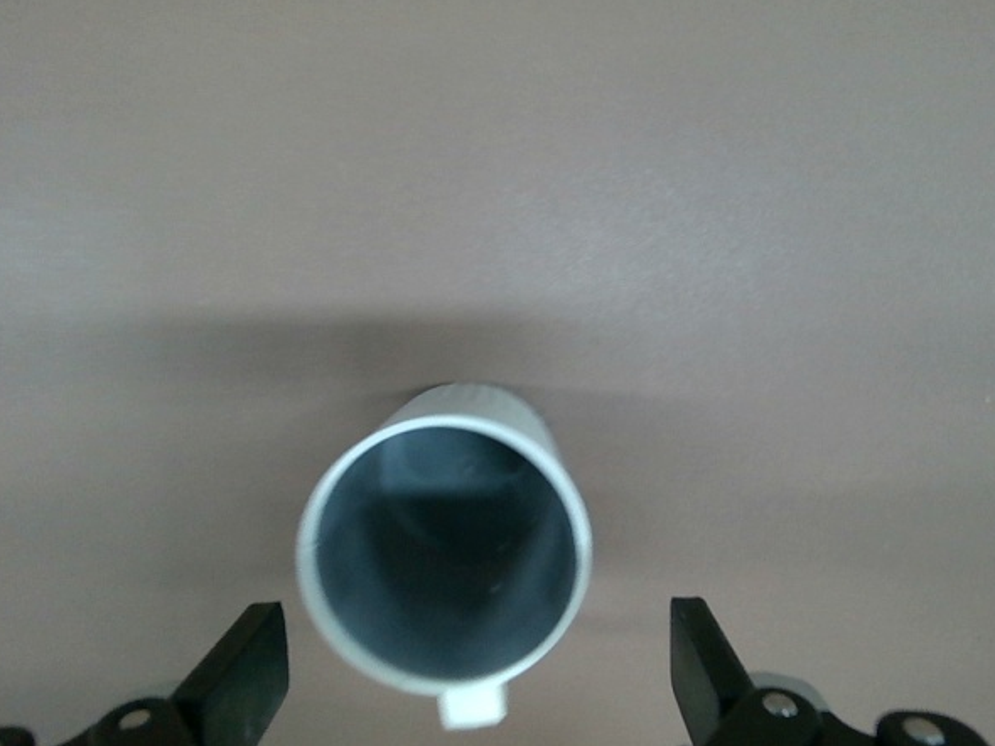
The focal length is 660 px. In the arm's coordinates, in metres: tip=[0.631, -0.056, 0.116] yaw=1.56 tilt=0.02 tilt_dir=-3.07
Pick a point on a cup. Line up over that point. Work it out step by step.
Cup: at (444, 544)
Going straight down, the gripper lands at: (494, 491)
Gap right in the picture ≈ -0.021 m
Gap up in the picture ≈ -0.022 m
Picture right, in the arm's axes = (cos(yaw), sin(yaw)) = (cos(1.56), sin(1.56)) = (0.011, 1.000)
Picture up, in the arm's axes = (-sin(yaw), cos(yaw)) = (-1.000, 0.011)
Move = gap right × picture right + gap up × picture up = -0.021 × (0.011, 1.000) + (-0.022) × (-1.000, 0.011) = (0.022, -0.021) m
Target = tip + move = (0.631, -0.056) + (0.022, -0.021) = (0.653, -0.077) m
Length of the move = √(0.022² + (-0.021)²) = 0.030 m
Lined up before the move (within 0.02 m)? 0.030 ≥ 0.02, so no
